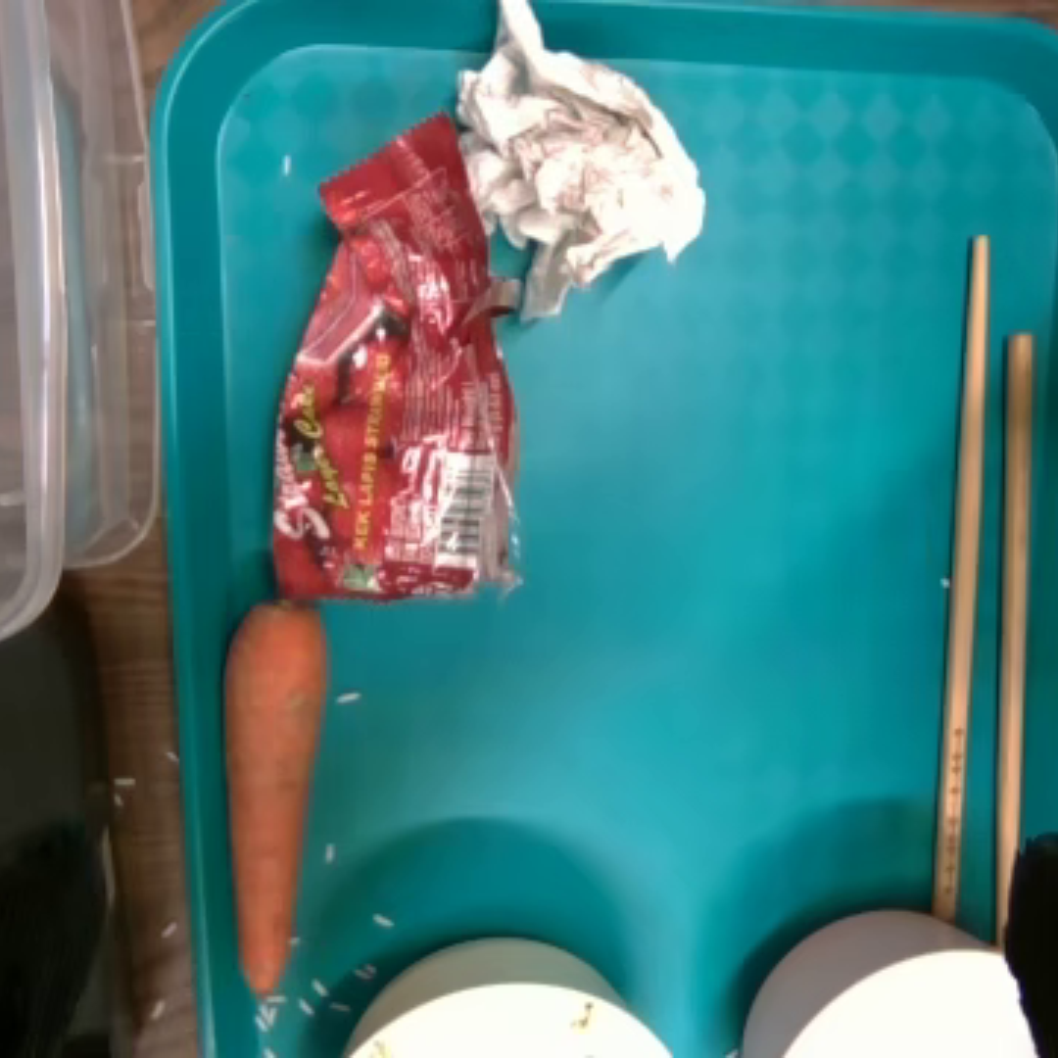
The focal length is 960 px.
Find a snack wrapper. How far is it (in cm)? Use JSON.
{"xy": [395, 424], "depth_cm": 27.8}
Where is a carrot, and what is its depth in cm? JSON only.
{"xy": [277, 648], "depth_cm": 27.8}
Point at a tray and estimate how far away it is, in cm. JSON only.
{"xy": [624, 774], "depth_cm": 32.6}
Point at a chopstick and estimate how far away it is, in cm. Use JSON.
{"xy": [962, 589], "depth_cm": 33.2}
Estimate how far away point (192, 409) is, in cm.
28.1
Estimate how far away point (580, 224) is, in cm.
24.4
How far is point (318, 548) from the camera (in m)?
0.274
